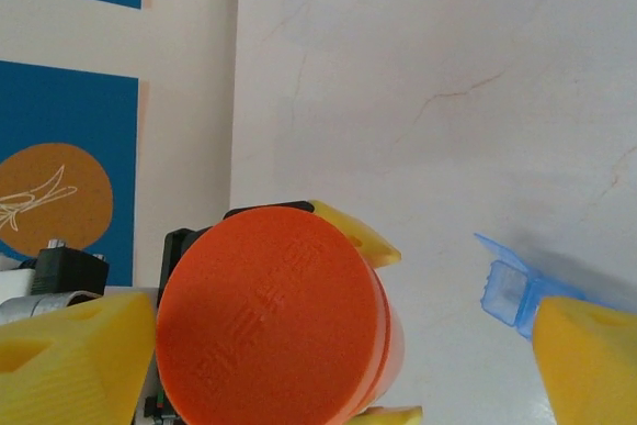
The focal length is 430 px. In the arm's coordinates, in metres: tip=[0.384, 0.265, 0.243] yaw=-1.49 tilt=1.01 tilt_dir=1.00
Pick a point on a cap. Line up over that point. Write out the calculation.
Cap: pixel (269, 320)
Spot straight below the gripper: (343, 315)
Offset right in the image: about -0.003 m
Offset up in the image: about 0.001 m
Image right, in the arm's axes = (cos(yaw), sin(yaw)) = (cos(-1.49), sin(-1.49)) = (0.081, -0.997)
Image up, in the arm's axes = (-sin(yaw), cos(yaw)) = (0.997, 0.081)
Move = offset right * image right + offset up * image up = -0.003 * (0.081, -0.997) + 0.001 * (0.997, 0.081) = (0.001, 0.003) m
New position = tip + move = (0.384, 0.265) + (0.001, 0.003) = (0.385, 0.268) m
Distance to move = sqrt(0.001^2 + 0.003^2) = 0.003 m
Already lined up (within 0.02 m)? 0.003 < 0.02, so yes
